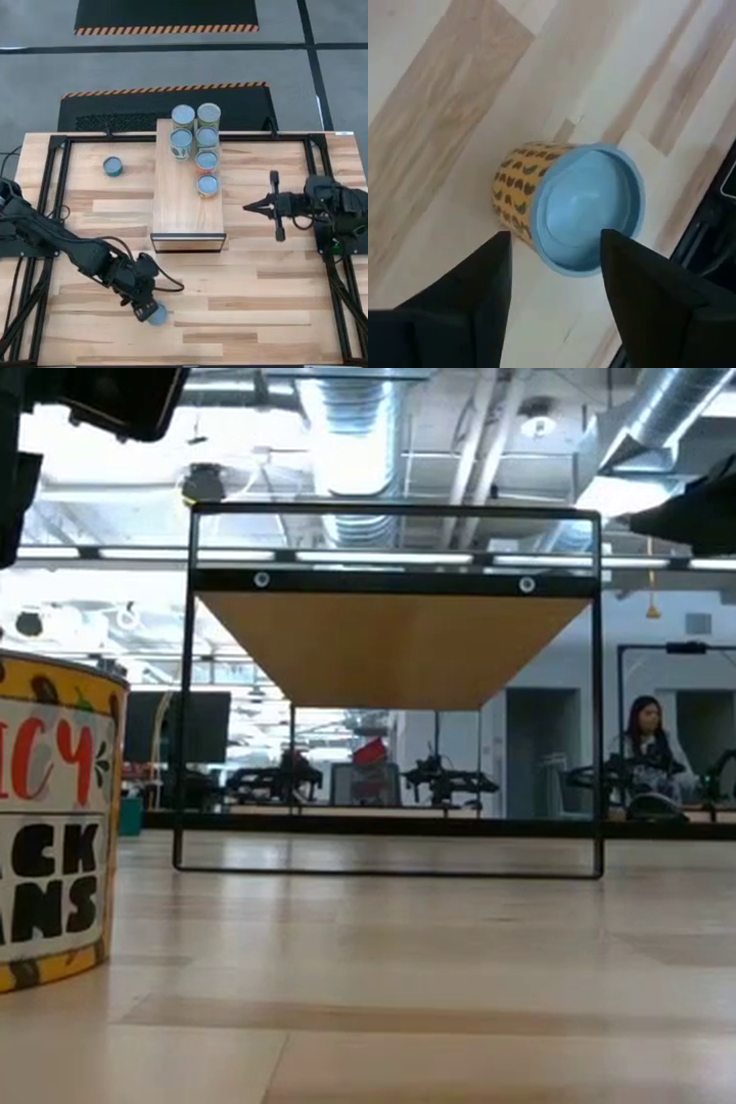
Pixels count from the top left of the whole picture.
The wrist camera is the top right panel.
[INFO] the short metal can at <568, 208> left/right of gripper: Right.
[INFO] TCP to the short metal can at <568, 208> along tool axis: 68 mm.
